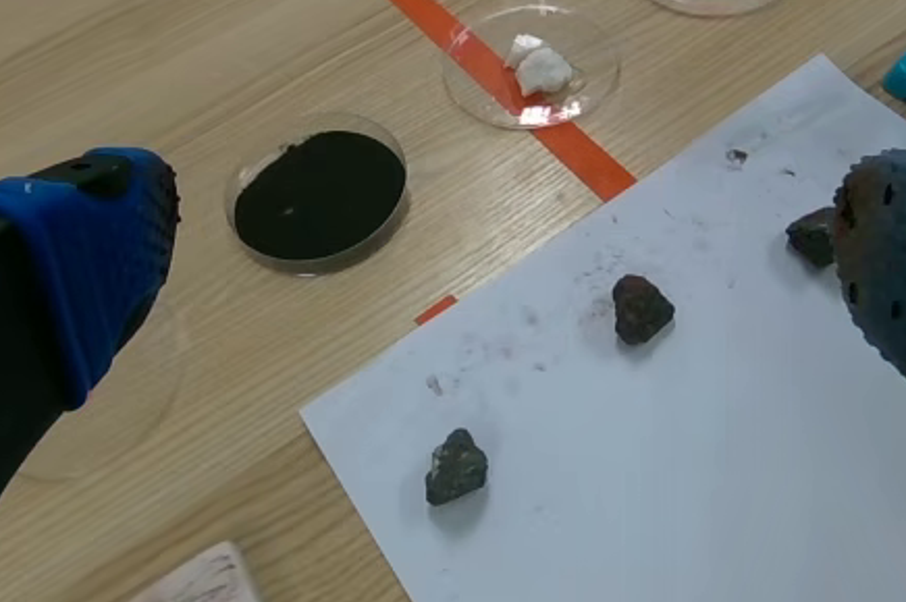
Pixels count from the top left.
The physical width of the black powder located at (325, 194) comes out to 7.9 cm.
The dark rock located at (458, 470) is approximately 2.1 cm in width.
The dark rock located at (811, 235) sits 33.3 cm from the camera.
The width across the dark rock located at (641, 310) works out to 2.2 cm.
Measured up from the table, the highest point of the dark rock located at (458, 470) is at 1.6 cm.
